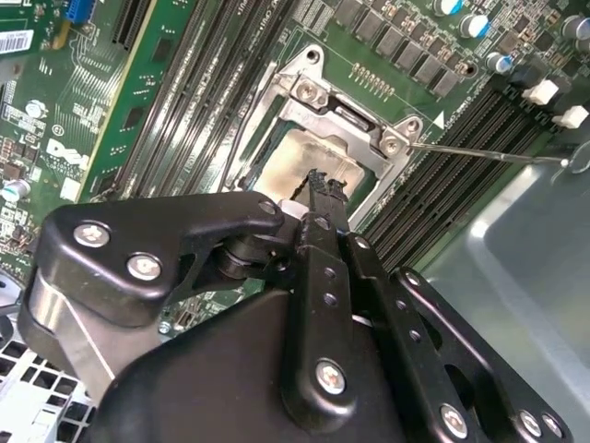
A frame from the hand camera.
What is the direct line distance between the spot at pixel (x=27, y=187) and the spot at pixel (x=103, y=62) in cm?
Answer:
7.8
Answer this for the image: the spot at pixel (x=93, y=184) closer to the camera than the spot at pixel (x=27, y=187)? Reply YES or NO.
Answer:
YES.
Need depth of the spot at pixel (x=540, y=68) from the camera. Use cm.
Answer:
14.4
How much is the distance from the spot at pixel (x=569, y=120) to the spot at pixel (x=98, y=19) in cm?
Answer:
19.8
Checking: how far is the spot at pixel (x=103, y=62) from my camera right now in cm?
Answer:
15.2
